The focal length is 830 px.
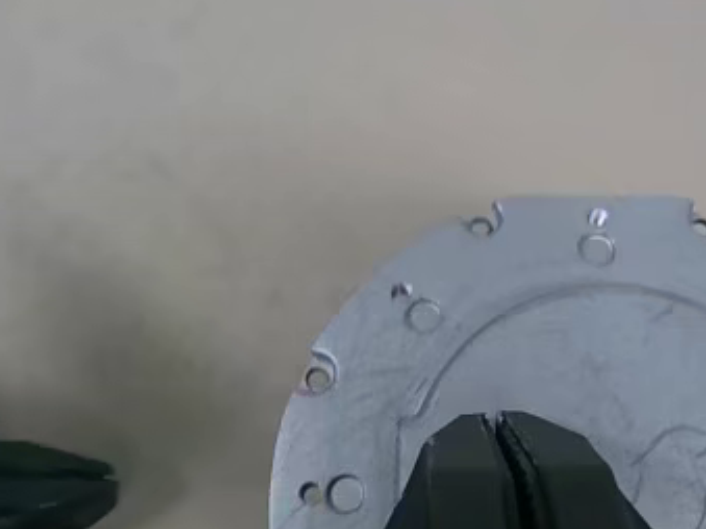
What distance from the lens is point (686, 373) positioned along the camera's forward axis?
0.102 m

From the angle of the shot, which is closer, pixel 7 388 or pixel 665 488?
pixel 665 488

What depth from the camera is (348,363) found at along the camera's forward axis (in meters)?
0.108

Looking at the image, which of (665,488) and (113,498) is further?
(113,498)

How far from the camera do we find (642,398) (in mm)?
101

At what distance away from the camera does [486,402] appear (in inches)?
4.06

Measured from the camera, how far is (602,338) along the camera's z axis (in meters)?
0.106

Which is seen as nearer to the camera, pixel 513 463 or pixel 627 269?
pixel 513 463

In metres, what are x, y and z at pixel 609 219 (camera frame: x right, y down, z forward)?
(0.035, -0.006, 0.112)

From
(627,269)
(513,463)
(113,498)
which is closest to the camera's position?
(513,463)

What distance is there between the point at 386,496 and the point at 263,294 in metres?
0.111

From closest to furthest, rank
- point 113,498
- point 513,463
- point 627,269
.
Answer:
point 513,463 → point 627,269 → point 113,498

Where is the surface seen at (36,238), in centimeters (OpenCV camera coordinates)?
(-8.7, -0.7, 23.4)

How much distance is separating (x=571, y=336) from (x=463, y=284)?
1.6 centimetres

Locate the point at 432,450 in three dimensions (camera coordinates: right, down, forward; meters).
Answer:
(0.008, 0.019, 0.081)

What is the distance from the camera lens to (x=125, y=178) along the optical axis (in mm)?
242

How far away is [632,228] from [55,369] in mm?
147

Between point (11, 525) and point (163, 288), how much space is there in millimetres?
74

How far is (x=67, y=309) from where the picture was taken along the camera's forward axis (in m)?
0.215

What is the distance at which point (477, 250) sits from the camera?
11.3 centimetres

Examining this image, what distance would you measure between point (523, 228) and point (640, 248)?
1.6 centimetres

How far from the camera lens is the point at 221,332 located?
0.199m
